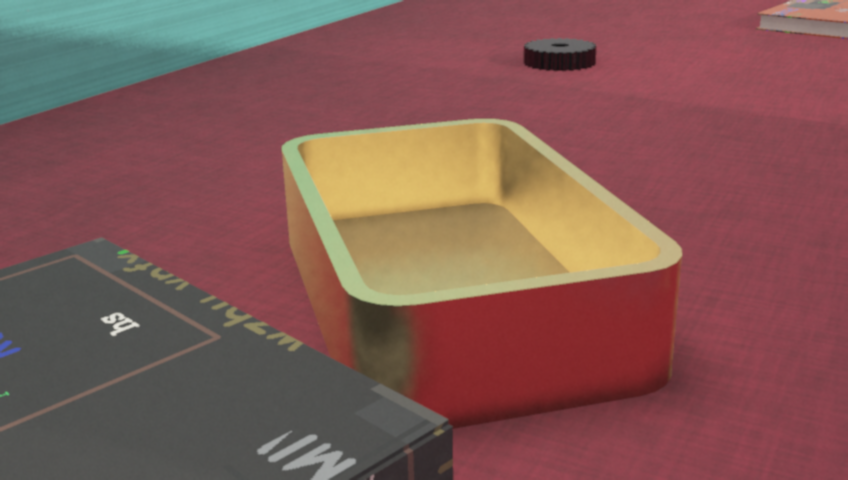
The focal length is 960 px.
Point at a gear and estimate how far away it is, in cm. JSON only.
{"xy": [559, 54], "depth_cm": 49.7}
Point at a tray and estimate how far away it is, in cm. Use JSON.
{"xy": [475, 234], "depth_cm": 29.1}
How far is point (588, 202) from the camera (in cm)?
24.6
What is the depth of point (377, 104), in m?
0.446
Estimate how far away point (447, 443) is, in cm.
17.1
